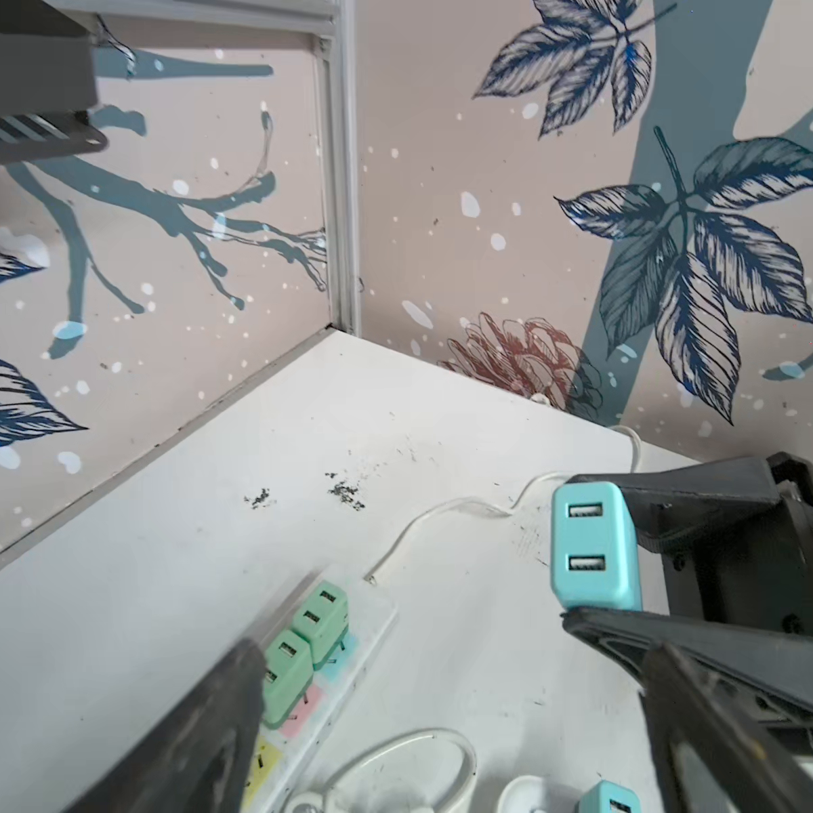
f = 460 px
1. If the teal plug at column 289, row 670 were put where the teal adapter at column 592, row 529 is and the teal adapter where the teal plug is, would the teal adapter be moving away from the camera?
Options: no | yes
yes
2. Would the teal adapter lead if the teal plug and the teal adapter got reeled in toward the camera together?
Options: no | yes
yes
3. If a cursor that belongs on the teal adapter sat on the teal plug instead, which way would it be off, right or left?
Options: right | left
left
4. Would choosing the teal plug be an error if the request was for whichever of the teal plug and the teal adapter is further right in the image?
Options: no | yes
yes
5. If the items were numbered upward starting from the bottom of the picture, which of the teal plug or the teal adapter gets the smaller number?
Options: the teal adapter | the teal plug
the teal plug
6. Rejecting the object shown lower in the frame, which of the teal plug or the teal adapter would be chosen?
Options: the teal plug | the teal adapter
the teal adapter
